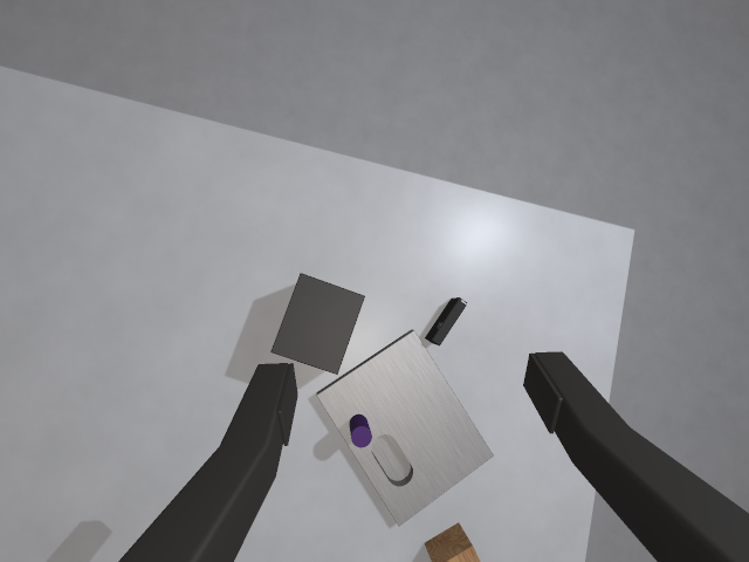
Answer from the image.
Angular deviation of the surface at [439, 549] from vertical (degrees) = 0
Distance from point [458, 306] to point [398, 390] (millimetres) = 103
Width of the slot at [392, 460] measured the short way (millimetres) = 26
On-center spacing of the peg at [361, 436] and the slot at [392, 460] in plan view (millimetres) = 49
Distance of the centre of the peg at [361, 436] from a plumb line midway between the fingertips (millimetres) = 91
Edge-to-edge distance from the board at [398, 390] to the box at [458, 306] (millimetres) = 7
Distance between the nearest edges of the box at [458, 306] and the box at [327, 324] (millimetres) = 78
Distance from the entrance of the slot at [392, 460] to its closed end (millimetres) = 13
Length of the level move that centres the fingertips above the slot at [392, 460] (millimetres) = 132
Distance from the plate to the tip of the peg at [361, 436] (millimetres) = 40
